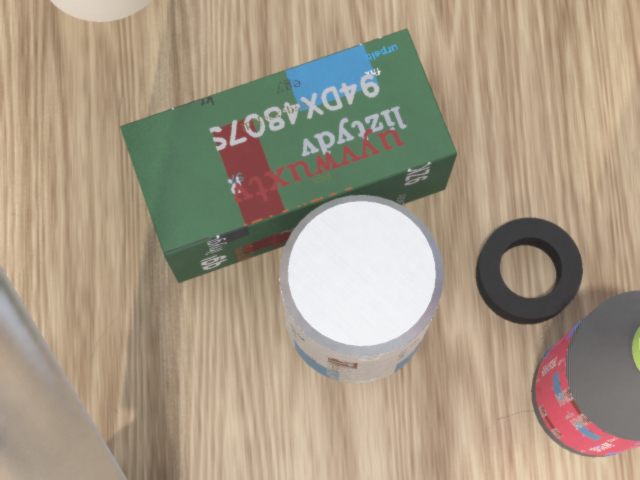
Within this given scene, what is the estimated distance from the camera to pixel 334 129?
67.7 centimetres

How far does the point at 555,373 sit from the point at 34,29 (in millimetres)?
342

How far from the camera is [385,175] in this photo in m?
0.67

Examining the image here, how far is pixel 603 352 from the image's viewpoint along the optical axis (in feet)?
1.91

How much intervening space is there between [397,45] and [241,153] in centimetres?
9.5

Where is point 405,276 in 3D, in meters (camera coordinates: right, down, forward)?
(0.038, 0.016, 0.619)

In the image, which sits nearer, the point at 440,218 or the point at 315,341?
the point at 315,341

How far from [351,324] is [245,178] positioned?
10.1 centimetres

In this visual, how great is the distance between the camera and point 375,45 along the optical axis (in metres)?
0.69

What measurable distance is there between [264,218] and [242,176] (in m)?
0.02

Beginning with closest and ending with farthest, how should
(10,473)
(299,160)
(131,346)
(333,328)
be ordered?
(10,473), (333,328), (299,160), (131,346)

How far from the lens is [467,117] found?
751mm

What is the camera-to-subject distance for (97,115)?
29.58 inches

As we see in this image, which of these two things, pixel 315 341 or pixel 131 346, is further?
pixel 131 346

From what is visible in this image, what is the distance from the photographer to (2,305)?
26.8 centimetres

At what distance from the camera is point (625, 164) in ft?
2.44

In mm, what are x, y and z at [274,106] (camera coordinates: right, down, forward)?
(-22, -65, 679)

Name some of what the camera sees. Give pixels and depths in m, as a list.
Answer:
- can (359,287): 0.618 m
